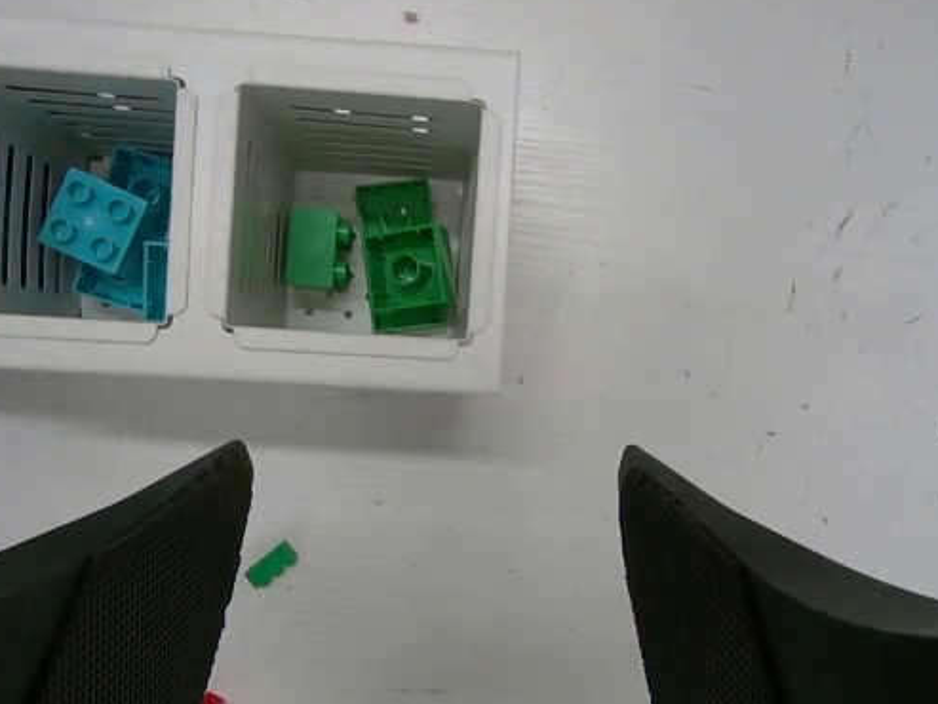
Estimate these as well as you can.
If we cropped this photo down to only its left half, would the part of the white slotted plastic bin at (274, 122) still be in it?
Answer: Yes
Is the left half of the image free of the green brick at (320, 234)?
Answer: No
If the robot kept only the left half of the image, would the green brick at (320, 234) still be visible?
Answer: Yes
